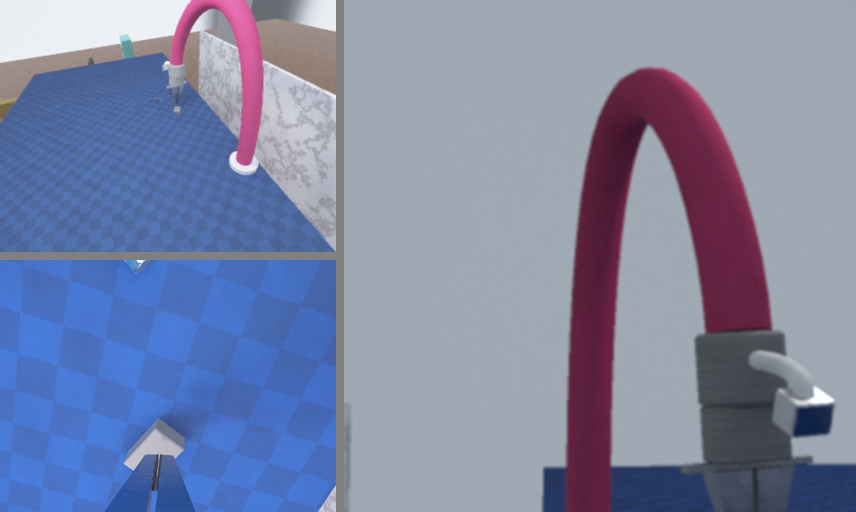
The depth of the spot at pixel column 133, row 262 is 0.141 meters.
The camera sees the block at column 155, row 444 at a depth of 0.174 meters.
In this image, the depth of the spot at pixel column 116, row 270 is roughly 0.155 meters.
In this image, the depth of the spot at pixel column 331, row 381 is roughly 0.165 meters.
Looking at the spot at pixel column 253, row 478 and the spot at pixel column 87, row 301, the camera sits closer to the spot at pixel column 87, row 301.
